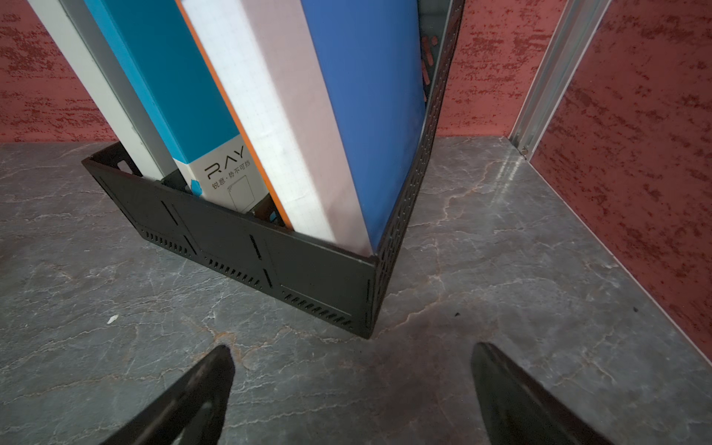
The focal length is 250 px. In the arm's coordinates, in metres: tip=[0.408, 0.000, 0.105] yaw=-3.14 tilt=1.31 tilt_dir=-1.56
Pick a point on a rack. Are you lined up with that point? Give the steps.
Rack: pixel (269, 261)
Going straight down, the gripper lands at: (356, 424)
Gap right in the picture ≈ -0.060 m
Gap up in the picture ≈ 0.074 m
Picture right, in the arm's axes = (cos(yaw), sin(yaw)) = (cos(-3.14), sin(-3.14)) = (-1.000, -0.002)
Picture up, in the arm's axes = (-sin(yaw), cos(yaw)) = (0.002, -1.000)
Move = gap right × picture right + gap up × picture up = -0.060 × (-1.000, -0.002) + 0.074 × (0.002, -1.000) = (0.060, -0.074) m
Target = tip + move = (0.408, 0.000) + (0.060, -0.074) = (0.468, -0.074) m
Length of the move = √(0.060² + (-0.074)²) = 0.095 m
Lined up (within 0.02 m)? 0.095 ≥ 0.02, so no
